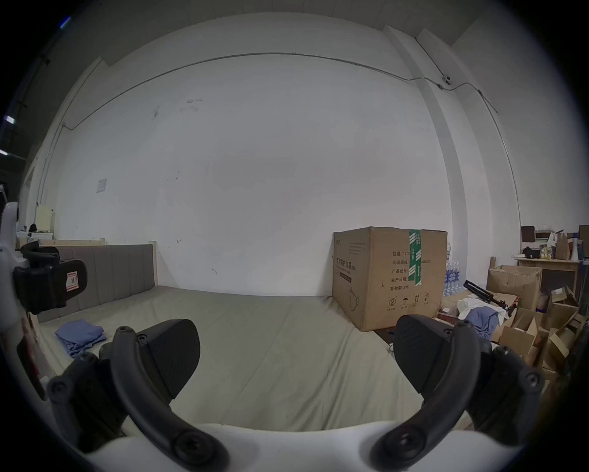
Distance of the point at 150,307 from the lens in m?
0.74m.
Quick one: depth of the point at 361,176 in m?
1.37m.
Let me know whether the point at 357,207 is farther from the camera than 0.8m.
Yes.
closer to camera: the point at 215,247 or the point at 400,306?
The point at 400,306.
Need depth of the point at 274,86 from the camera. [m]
1.35m.
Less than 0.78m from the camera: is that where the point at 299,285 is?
No.
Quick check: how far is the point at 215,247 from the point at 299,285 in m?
0.72m.
